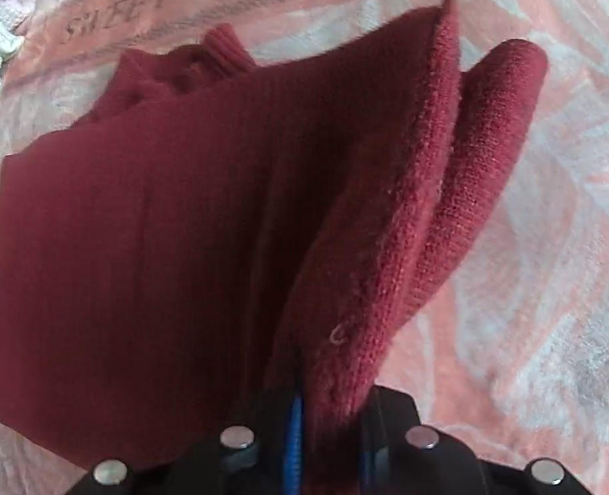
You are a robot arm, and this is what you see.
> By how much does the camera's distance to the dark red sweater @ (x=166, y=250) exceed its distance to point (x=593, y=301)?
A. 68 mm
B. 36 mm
A
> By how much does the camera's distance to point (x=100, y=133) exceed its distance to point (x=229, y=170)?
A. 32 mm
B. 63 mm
B
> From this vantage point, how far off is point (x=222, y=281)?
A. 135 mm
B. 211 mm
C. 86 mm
B
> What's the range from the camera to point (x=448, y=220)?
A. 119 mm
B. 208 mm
A
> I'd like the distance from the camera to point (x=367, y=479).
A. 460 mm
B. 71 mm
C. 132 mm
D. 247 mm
B
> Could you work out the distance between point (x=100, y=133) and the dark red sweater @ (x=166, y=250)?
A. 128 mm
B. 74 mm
A
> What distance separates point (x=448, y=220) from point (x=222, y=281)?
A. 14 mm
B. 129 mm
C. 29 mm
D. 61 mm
B
